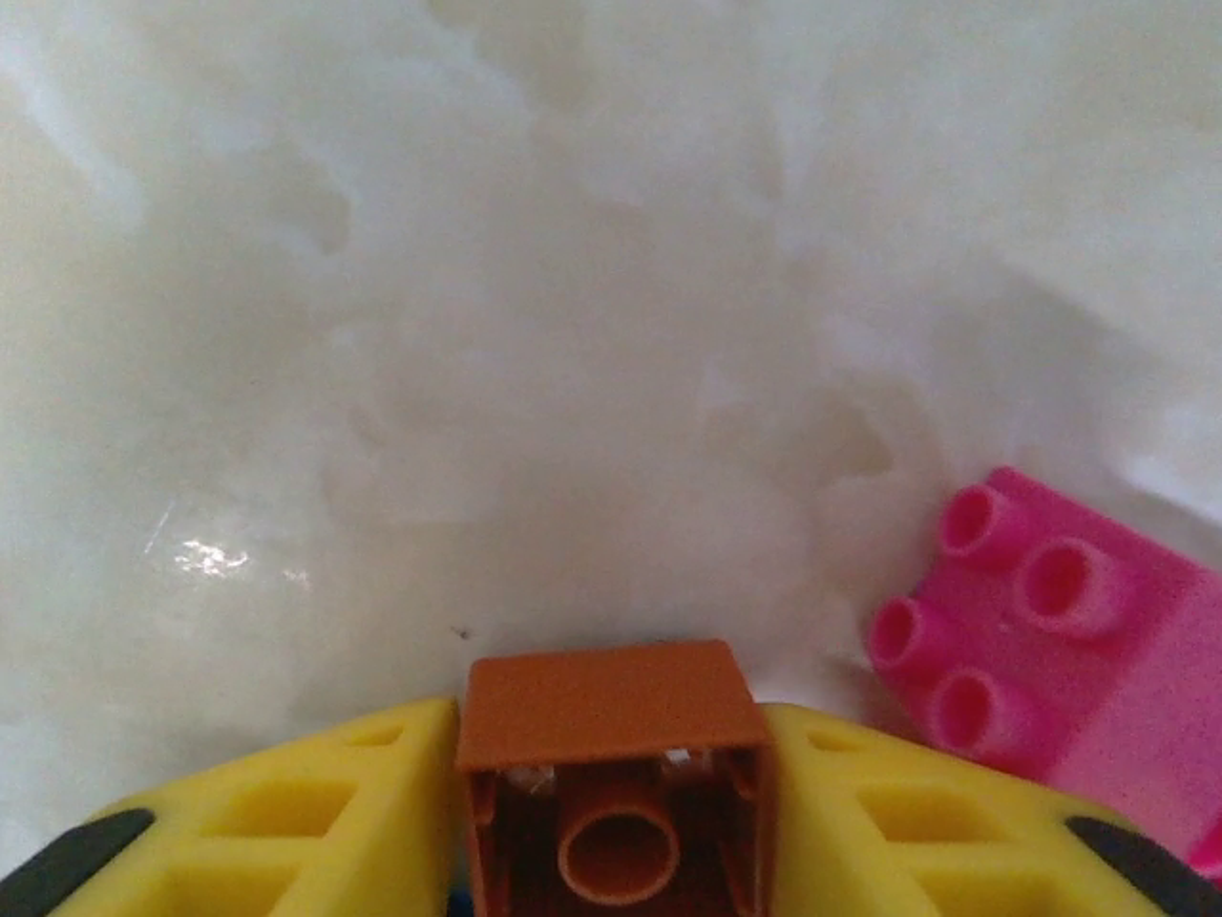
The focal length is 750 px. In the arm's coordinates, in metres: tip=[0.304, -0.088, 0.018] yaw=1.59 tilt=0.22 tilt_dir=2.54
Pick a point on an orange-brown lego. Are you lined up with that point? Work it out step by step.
Orange-brown lego: at (617, 765)
Spot straight below the gripper: (604, 739)
Gap right in the picture ~ 0.000 m
Gap up in the picture ~ 0.003 m
Picture right, in the arm's axes = (cos(yaw), sin(yaw)) = (cos(1.59), sin(1.59)) = (-0.019, 1.000)
Picture up, in the arm's axes = (-sin(yaw), cos(yaw)) = (-1.000, -0.019)
Move = gap right * picture right + gap up * picture up = 0.000 * (-0.019, 1.000) + 0.003 * (-1.000, -0.019) = (-0.003, 0.000) m
New position = tip + move = (0.304, -0.088) + (-0.003, 0.000) = (0.301, -0.088) m
Length of the move = sqrt((-0.003)**2 + 0.000**2) = 0.003 m
Lined up (within 0.02 m)? 0.003 < 0.02, so yes
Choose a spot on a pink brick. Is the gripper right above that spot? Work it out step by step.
Pink brick: at (1054, 650)
Spot straight below the gripper: (604, 739)
Gap right in the picture ~ 0.042 m
Gap up in the picture ~ 0.020 m
Picture right, in the arm's axes = (cos(yaw), sin(yaw)) = (cos(1.59), sin(1.59)) = (-0.019, 1.000)
Picture up, in the arm's axes = (-sin(yaw), cos(yaw)) = (-1.000, -0.019)
Move = gap right * picture right + gap up * picture up = 0.042 * (-0.019, 1.000) + 0.020 * (-1.000, -0.019) = (-0.021, 0.042) m
New position = tip + move = (0.304, -0.088) + (-0.021, 0.042) = (0.283, -0.046) m
Length of the move = sqrt((-0.021)**2 + 0.042**2) = 0.047 m
Lined up (within 0.02 m)? 0.047 >= 0.02, so no
